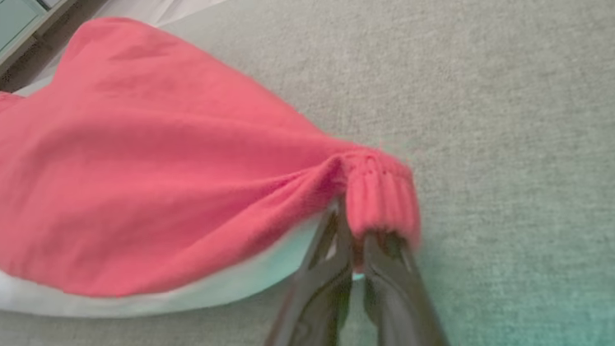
<question>Which lies at a shorter distance from the camera: the garment at 156,175 or the point at 491,239?</question>
<answer>The point at 491,239</answer>
<question>How much distance separates the camera from the point at 505,125? A rough figure will do.</question>
<answer>124 millimeters</answer>
<question>Measured from the camera, is the point at 227,322 farther than the point at 397,8?</question>
<answer>No</answer>
<question>Which one is deeper in the image, the point at 602,175 or the point at 388,42?</question>
<answer>The point at 388,42</answer>
